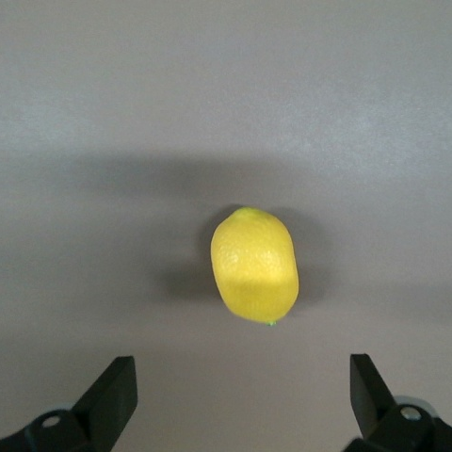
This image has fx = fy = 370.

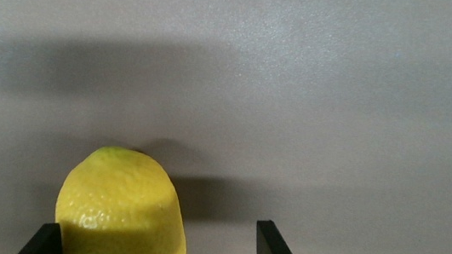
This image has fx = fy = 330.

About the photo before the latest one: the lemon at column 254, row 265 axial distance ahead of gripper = 8.5 cm
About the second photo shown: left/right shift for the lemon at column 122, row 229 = left 1.6 cm
